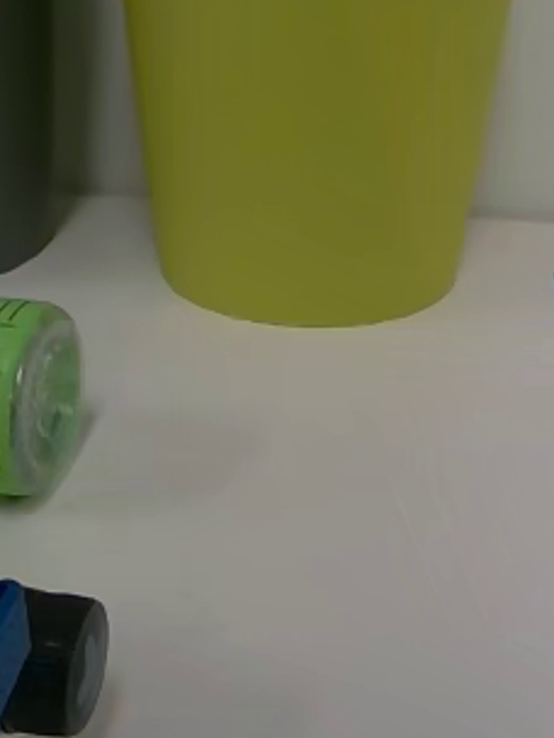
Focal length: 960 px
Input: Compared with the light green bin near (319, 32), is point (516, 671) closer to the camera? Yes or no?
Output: yes
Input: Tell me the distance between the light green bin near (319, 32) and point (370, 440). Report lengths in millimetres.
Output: about 162 mm
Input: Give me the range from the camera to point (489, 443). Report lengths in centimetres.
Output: about 36.2 cm
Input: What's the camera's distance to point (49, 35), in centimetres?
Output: about 49.2 cm
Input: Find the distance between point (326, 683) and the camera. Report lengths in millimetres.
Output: about 258 mm
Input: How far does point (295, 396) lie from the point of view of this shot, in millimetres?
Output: about 390 mm
